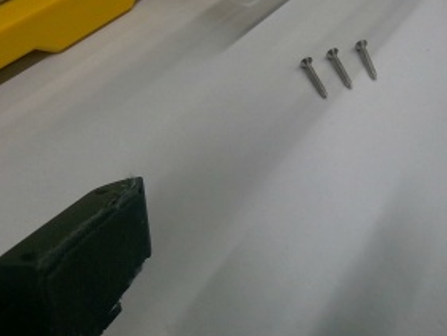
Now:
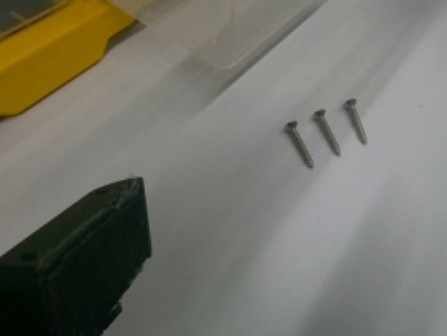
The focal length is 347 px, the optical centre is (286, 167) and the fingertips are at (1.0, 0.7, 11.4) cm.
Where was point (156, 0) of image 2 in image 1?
out of view
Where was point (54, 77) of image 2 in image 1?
[91, 20]
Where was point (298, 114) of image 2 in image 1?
[313, 53]
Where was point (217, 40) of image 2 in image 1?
out of view
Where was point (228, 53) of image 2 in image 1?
out of view
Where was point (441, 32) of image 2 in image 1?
out of view
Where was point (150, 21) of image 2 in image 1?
out of view
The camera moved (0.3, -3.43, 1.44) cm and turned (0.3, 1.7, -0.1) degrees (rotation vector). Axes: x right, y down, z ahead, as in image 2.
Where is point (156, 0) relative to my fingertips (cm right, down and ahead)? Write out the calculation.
Match in image 1: out of view, so can't triangulate
Estimated depth ≈ 14.4 cm
Right of the camera = (x - centre x) · depth / focal length = (156 - 286) · 14.4 / 347 = -5.4 cm
Down from the camera = (y - centre y) · depth / focal length = (0 - 167) · 14.4 / 347 = -6.9 cm
From the fingertips = (right, down, depth) - fingertips = (-5.4, -6.9, 14.4) - (1.0, 0.7, 11.4) = (-6.4, -7.6, 3.0) cm
Between the fingers? no
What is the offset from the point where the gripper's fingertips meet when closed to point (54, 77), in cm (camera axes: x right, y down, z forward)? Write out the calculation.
Match in image 1: (91, 20)
Lens distortion: small
With the camera's turn undone = (91, 20) rotated by (-0.3, -1.7, 0.1) degrees = (78, 19)
Disparity in y = 19 - 77 = -58 px
Pixels from centre = 19 - 167 = -148 px
Depth = (focal length · move down - pixels from centre · move ahead) / disparity = (347 · (-3.43) - (-148) · 1.44) / (-58) = (-1190.21 - (-213.12)) / (-58) = -977.09 / (-58) = 16.8 cm
Right of the camera ≈ -11.4 cm
Down from the camera ≈ -4.4 cm
From the fingertips = (right, down, depth) - fingertips = (-11.4, -4.4, 16.8) - (1.0, 0.7, 11.4) = (-12.4, -5.1, 5.4) cm
Between the fingers? no
